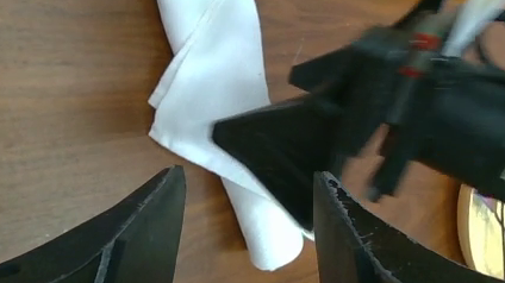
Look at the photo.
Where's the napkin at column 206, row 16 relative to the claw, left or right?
Left
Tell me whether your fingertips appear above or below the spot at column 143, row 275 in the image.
Above
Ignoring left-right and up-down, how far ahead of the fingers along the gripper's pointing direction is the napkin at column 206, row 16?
6.1 in
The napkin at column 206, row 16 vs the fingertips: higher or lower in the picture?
Higher
